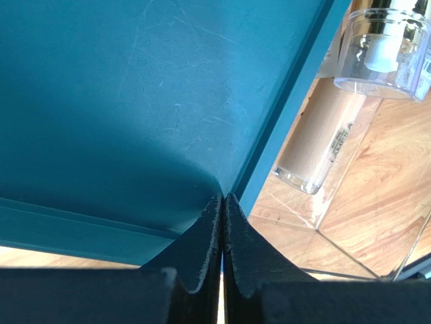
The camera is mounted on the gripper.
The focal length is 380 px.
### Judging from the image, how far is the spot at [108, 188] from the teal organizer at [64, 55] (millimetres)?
around 45 millimeters

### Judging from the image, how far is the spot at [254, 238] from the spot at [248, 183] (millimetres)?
around 48 millimeters

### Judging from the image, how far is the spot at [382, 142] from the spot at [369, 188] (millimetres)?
around 55 millimeters

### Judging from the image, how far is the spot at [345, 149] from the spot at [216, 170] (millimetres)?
around 282 millimeters

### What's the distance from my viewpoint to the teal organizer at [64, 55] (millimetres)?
around 109 millimeters

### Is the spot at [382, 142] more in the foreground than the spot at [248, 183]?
no

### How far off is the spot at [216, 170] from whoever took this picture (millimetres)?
around 144 millimeters

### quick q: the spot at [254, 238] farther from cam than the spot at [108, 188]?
no

